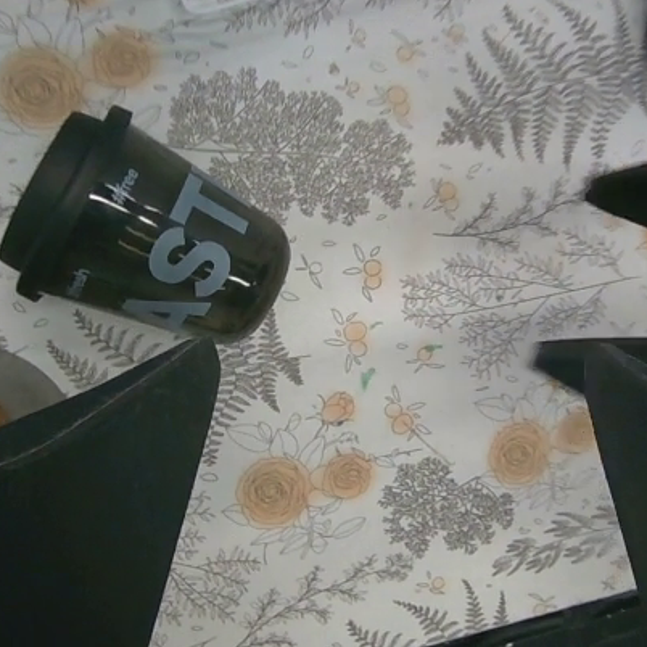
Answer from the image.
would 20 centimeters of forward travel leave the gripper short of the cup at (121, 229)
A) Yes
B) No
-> B
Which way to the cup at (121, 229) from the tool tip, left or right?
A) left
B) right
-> A
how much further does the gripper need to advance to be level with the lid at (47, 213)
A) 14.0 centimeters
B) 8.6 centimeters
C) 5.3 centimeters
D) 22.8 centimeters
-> B
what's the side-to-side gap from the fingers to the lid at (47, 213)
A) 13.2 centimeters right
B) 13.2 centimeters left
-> B
